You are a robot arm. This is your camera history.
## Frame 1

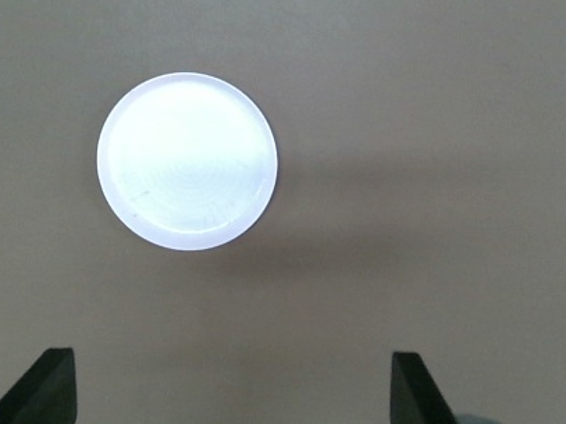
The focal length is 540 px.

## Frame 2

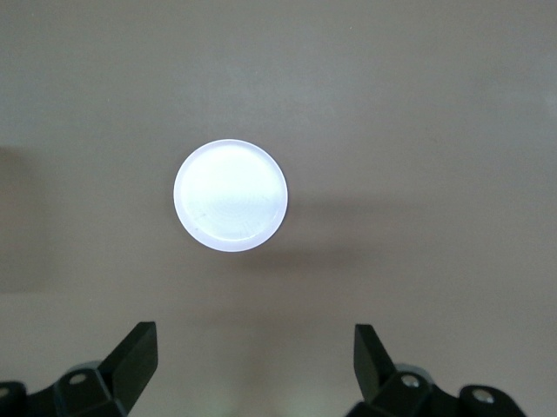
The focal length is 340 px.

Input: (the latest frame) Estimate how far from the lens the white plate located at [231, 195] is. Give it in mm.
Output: 551
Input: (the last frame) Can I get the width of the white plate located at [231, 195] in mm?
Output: 184
